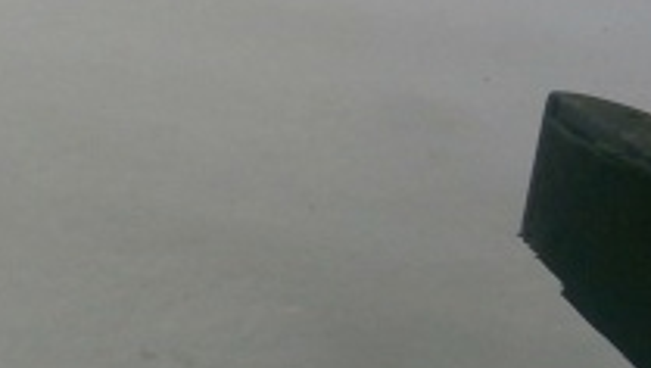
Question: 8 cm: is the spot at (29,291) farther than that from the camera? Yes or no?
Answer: yes

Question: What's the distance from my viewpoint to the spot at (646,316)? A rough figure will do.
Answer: 9 cm

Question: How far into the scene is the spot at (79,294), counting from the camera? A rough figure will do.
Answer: 14 cm

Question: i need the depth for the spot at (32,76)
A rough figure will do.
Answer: 16 cm

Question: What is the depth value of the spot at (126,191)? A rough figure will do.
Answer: 15 cm

